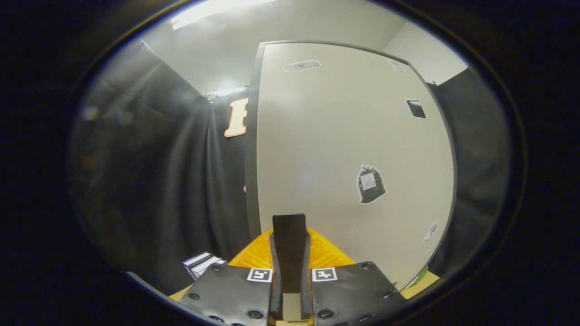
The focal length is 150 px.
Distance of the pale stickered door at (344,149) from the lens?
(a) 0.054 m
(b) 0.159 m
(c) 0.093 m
b
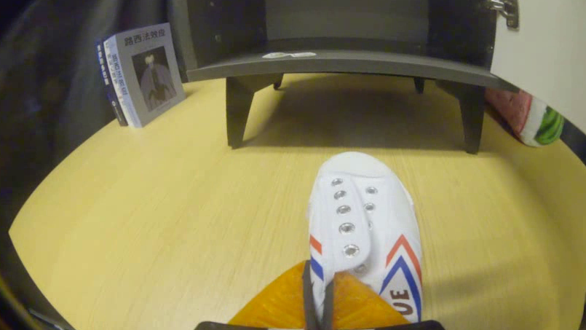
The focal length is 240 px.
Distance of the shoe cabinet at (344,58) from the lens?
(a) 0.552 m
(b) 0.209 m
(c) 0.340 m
b
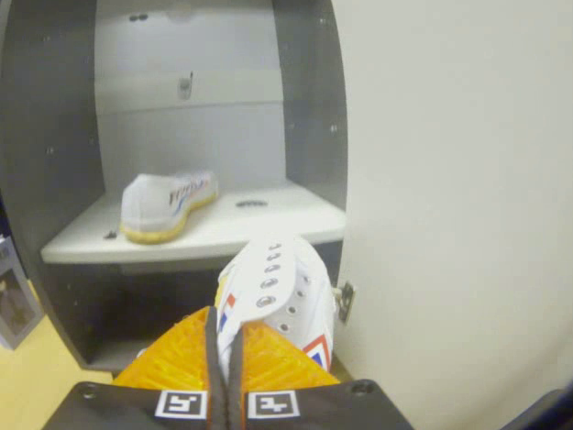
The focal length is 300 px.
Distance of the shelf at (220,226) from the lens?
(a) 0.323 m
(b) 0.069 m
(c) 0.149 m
a
